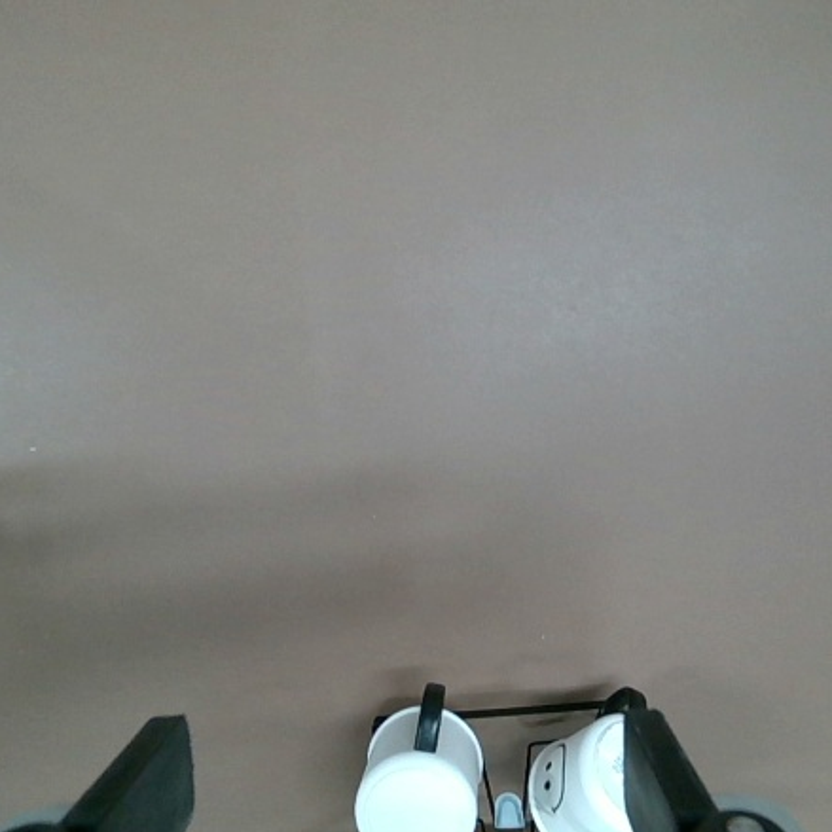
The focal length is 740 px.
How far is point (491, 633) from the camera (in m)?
0.660
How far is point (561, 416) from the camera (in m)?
0.632
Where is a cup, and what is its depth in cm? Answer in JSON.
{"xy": [417, 796], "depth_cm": 52.3}
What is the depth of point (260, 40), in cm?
59.5
